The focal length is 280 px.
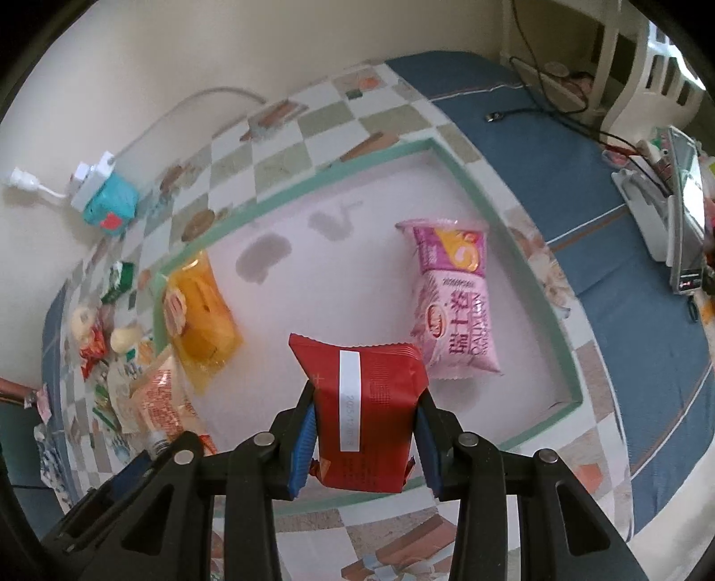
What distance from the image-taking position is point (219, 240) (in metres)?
0.22

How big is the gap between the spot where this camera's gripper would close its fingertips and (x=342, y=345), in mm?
62

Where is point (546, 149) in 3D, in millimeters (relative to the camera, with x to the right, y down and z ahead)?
(194, -175, 201)

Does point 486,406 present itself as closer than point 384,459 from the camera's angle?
No

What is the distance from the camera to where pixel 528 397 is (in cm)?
15.2

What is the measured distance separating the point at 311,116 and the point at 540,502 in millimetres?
392

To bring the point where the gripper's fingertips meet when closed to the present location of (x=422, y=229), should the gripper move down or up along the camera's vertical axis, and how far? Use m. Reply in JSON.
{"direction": "up", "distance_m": 0.088}

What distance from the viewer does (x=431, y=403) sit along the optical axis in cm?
9.6

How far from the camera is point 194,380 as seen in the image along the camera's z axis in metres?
0.18

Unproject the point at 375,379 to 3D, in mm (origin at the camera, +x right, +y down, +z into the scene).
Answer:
(5, 24, 102)

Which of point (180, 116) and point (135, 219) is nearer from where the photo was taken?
point (180, 116)

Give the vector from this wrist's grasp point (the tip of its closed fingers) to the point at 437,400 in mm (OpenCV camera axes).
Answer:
(47, 18, 36)

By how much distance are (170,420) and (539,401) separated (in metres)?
0.23

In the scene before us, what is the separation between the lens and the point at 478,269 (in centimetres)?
14.8

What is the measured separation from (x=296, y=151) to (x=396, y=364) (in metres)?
0.27

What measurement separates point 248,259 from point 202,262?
0.04 metres

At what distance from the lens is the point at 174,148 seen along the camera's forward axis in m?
0.31

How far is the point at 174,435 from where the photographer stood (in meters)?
0.12

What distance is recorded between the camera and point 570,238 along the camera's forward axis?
174 millimetres

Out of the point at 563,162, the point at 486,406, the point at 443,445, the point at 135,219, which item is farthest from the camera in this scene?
the point at 135,219

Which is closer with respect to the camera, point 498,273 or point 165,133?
point 498,273

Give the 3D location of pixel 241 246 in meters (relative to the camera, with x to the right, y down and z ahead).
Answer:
(-0.111, -0.064, 0.231)

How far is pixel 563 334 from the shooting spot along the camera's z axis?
13.3 centimetres

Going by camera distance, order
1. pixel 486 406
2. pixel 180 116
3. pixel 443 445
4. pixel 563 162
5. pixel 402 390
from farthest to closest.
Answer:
pixel 180 116 > pixel 563 162 > pixel 486 406 > pixel 402 390 > pixel 443 445

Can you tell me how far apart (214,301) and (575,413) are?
0.915 feet

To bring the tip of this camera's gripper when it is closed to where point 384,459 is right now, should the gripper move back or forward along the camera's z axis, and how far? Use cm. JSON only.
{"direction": "back", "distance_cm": 2.9}

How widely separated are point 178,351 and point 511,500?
26.4 cm
